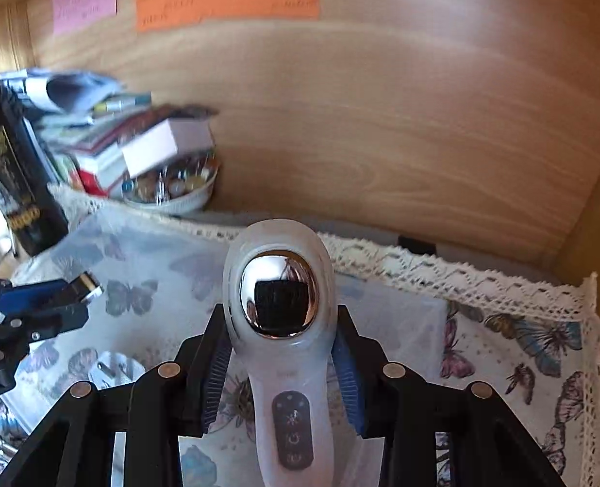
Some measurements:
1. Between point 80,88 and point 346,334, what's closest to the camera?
Going with point 346,334.
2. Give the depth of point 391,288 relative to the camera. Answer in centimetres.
Its depth is about 24.4 cm.
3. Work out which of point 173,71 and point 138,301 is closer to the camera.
Point 138,301, it seems.
